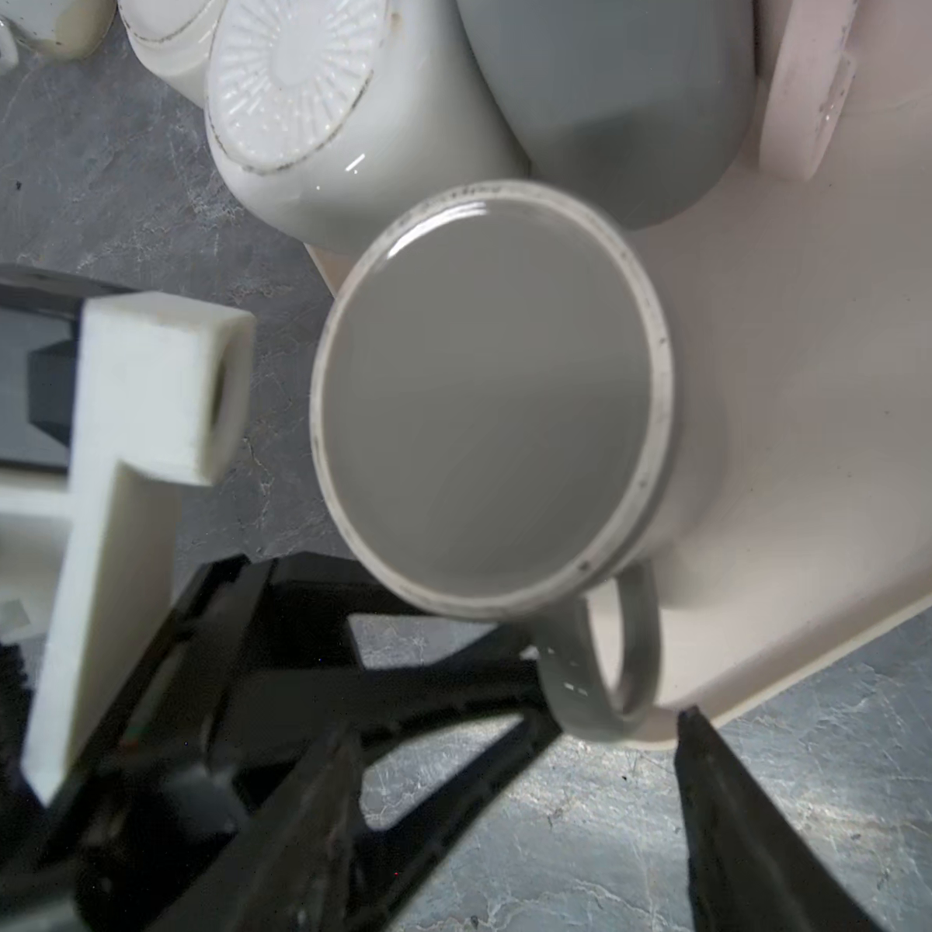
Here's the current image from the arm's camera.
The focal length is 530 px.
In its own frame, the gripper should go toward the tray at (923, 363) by 12cm right and 4cm up.
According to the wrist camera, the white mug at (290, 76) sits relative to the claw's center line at 11cm up.
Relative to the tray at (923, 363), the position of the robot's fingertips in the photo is lower.
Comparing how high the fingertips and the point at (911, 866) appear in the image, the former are higher.
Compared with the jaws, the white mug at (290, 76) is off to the left.
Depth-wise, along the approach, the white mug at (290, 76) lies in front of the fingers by 12cm.
